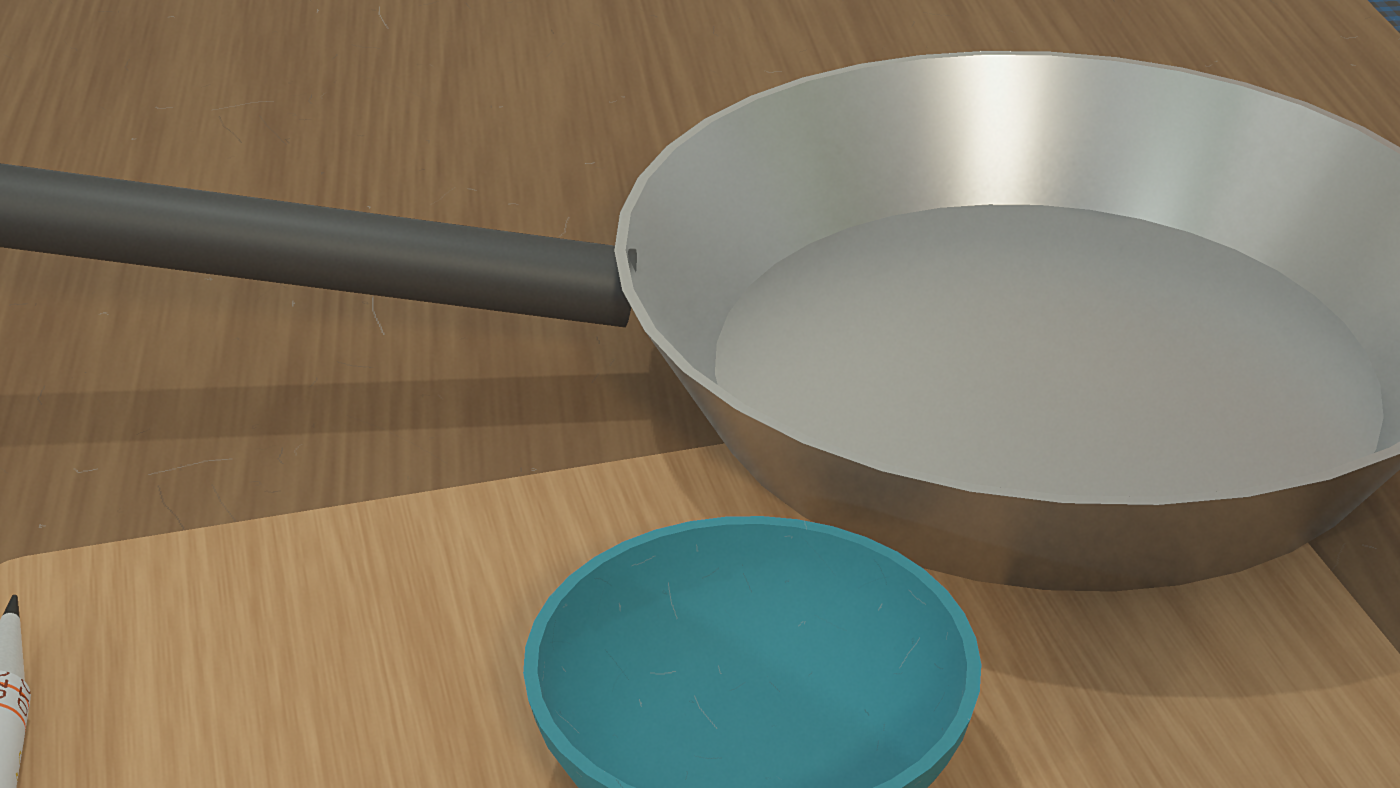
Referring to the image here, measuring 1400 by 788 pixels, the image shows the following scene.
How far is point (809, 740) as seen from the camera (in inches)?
17.80

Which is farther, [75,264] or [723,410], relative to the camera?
[75,264]

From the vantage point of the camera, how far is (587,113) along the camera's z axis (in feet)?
2.369

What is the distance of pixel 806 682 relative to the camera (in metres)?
0.468

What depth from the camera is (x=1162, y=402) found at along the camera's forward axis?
0.560m

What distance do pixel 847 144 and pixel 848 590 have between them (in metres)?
0.212

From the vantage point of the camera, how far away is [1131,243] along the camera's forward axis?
0.632 m

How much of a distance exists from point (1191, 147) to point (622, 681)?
0.284 metres

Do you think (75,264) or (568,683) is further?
(75,264)

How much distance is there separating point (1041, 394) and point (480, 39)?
12.09 inches

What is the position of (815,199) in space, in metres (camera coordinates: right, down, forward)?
(0.036, -0.061, 0.636)

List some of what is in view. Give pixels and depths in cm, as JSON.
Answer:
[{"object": "pan", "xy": [941, 302], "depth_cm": 60.4}]

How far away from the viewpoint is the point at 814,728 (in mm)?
455

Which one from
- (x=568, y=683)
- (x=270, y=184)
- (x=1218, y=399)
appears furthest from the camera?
(x=270, y=184)

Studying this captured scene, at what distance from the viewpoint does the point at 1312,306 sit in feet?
1.972

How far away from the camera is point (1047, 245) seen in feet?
2.073

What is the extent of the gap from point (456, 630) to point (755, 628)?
73mm

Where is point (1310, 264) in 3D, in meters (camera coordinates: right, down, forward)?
(0.183, -0.039, 0.609)
